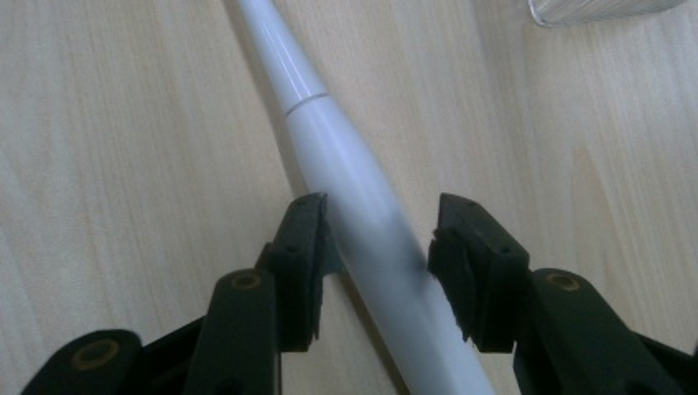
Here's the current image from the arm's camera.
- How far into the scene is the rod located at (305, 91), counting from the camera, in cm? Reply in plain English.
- Along the camera's viewing axis, the rod located at (305, 91) is 9cm out.
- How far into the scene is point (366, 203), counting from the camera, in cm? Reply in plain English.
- Along the camera's viewing axis, point (366, 203) is 9cm out.
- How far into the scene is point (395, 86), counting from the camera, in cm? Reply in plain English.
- Along the camera's viewing axis, point (395, 86) is 13cm out.
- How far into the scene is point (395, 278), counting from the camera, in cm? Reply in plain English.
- Along the camera's viewing axis, point (395, 278) is 9cm out.
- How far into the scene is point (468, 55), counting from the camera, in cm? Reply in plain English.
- Along the camera's viewing axis, point (468, 55) is 14cm out.
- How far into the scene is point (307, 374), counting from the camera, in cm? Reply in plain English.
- Along the camera's viewing axis, point (307, 374) is 12cm out.
